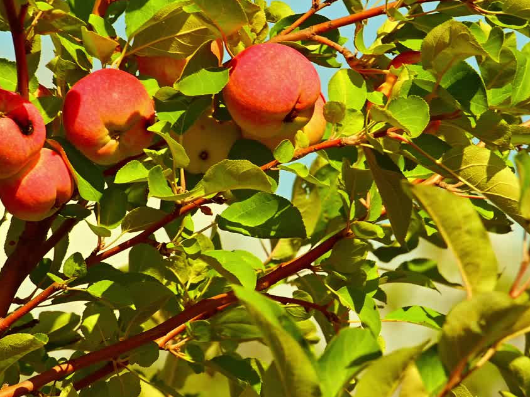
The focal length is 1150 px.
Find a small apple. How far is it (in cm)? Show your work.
Pixel: (271, 90)
Endpoints: (268, 138), (275, 44)
Apparent span = sqrt((275 - 268)**2 + (138 - 44)**2) = 94 px
Real span ~ 6.8 cm
Distance from the camera = focal length * real span / apparent span = 1150 * 6.8 / 94 = 83.2 cm
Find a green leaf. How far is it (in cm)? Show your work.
Pixel: (461, 236)
Endpoints: (430, 186), (493, 289)
Apparent span = sqrt((493 - 430)**2 + (289 - 186)**2) = 121 px
Real span ~ 6.7 cm
Distance from the camera = focal length * real span / apparent span = 1150 * 6.7 / 121 = 63.7 cm
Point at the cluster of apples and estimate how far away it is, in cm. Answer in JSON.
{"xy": [124, 123], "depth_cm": 82.6}
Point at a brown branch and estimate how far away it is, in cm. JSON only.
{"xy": [158, 329], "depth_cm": 86.7}
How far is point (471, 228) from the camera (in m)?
0.640
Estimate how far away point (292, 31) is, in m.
0.906
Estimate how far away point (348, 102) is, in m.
0.849
